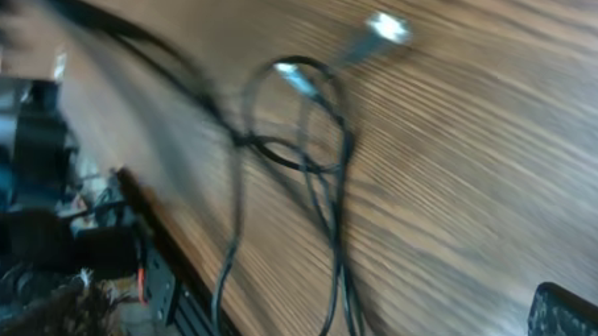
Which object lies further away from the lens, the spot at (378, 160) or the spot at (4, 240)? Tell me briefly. The spot at (4, 240), I'd say.
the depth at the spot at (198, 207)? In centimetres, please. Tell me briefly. 46.6 centimeters.
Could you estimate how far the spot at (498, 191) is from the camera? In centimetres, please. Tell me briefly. Depth: 22.1 centimeters.
